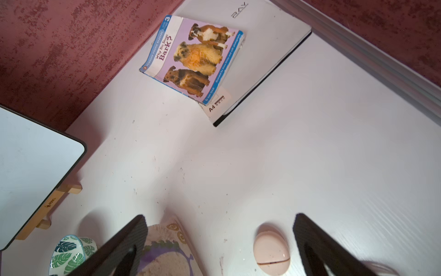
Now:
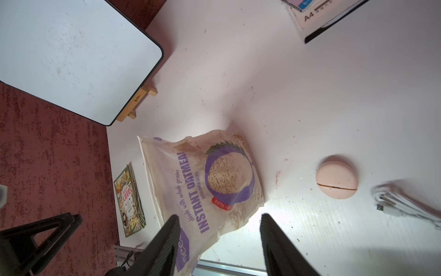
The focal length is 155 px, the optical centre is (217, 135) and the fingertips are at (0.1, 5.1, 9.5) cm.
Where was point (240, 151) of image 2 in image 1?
[172, 249]
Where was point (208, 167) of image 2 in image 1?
out of view
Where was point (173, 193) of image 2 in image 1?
out of view
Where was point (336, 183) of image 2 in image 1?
[271, 257]
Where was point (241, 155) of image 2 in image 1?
[173, 253]
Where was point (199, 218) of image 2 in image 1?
out of view
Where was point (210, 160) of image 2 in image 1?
out of view
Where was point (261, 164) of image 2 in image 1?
[203, 253]
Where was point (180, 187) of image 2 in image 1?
out of view
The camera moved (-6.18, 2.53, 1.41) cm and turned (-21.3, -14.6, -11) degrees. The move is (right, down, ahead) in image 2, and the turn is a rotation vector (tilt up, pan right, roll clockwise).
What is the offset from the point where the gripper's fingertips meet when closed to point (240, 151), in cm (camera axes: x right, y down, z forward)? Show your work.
Same point in image 1: (172, 249)
Lens distortion: small
Corrected for the turn = (172, 249) rotated by (21.3, 14.6, 11) degrees = (205, 169)
Shift in x = 205 - 240 = -35 px
Pixels from centre = 205 - 217 = -12 px
Depth = (focal length * move right - pixels from centre * move ahead) / shift = (155 * (-6.18) - (-12) * 1.41) / (-35) = (-957.9 - (-16.92)) / (-35) = -940.98 / (-35) = 26.9 cm
Right of the camera = (x - centre x) * depth / focal length = (240 - 217) * 26.9 / 155 = 4.0 cm
Down from the camera = (y - centre y) * depth / focal length = (151 - 135) * 26.9 / 155 = 2.8 cm
From the fingertips = (right, down, depth) - fingertips = (4.0, 2.8, 26.9) - (0.1, 5.1, 9.5) = (3.9, -2.3, 17.4) cm
Between the fingers? no
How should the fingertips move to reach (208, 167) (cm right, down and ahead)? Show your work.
Same point in image 1: out of view, so can't triangulate
Estimated depth: about 21.3 cm
Right of the camera: about -1.3 cm
Down from the camera: about 4.1 cm
From the fingertips = (right, down, depth) - fingertips = (-1.3, 4.1, 21.3) - (0.1, 5.1, 9.5) = (-1.4, -1.0, 11.8) cm
Between the fingers? no
